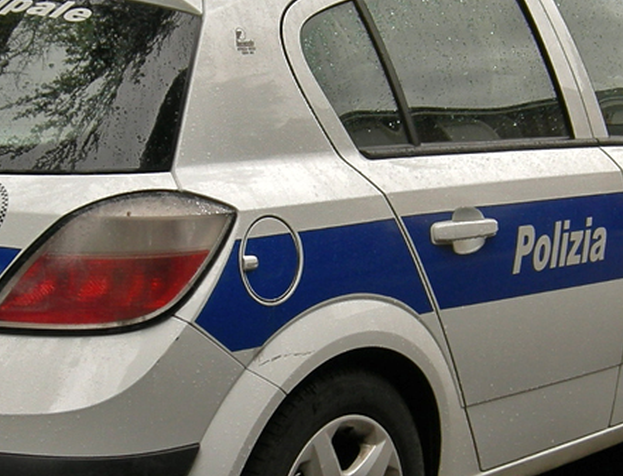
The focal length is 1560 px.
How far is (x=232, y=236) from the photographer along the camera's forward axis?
321 centimetres

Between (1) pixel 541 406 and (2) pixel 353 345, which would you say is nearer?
(2) pixel 353 345

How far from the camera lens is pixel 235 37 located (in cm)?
343

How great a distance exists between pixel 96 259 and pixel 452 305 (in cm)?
105

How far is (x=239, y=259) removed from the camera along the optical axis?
10.5ft

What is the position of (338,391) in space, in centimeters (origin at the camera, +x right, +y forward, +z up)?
(6, 345, -34)

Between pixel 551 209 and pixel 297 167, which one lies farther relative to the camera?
pixel 551 209

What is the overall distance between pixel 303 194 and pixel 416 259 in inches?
15.4

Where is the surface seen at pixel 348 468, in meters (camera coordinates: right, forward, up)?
(0.08, 3.61, -0.53)

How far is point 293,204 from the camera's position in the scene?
3.36 metres

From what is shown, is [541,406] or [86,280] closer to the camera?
[86,280]

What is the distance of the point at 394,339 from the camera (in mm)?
3572

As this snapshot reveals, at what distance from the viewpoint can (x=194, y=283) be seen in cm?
314

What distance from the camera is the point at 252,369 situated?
10.6ft

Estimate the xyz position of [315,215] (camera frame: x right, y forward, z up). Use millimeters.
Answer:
(9, 3408, 49)

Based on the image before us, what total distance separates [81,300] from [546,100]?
1.70 meters

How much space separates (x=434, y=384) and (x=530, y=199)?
58 cm

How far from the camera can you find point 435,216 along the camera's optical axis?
3.72m

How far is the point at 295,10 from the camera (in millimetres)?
3616

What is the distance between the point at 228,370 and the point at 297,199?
429 millimetres

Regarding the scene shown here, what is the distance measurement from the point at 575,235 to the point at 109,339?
1564 millimetres
